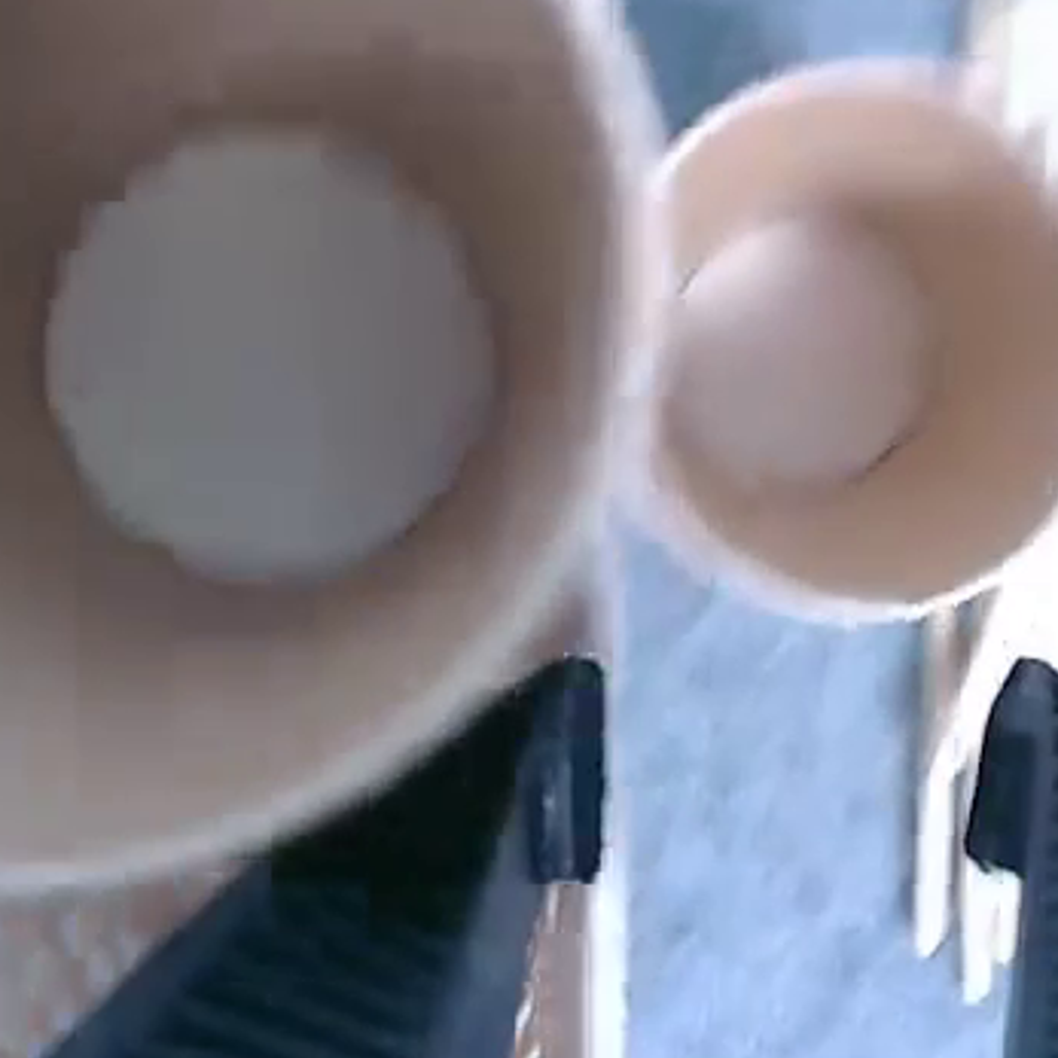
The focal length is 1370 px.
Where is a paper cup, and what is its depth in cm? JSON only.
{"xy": [867, 147], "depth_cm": 22.2}
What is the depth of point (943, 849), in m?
0.277
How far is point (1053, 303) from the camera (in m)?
0.217
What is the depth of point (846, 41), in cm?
26.8
